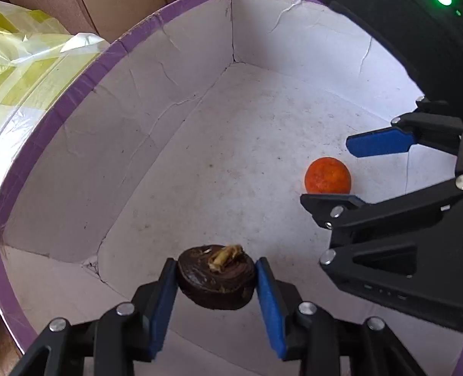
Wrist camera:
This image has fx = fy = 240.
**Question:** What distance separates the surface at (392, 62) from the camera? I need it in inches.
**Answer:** About 6.7 inches.

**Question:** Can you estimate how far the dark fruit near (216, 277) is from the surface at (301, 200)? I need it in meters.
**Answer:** Estimated: 0.074 meters.

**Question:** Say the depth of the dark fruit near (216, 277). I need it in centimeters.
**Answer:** It's about 9.7 centimeters away.

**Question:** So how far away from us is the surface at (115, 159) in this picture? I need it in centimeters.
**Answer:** About 15.9 centimeters from the camera.

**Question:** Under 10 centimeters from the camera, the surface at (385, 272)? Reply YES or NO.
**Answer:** YES

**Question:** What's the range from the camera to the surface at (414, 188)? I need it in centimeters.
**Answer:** Roughly 18.7 centimeters.

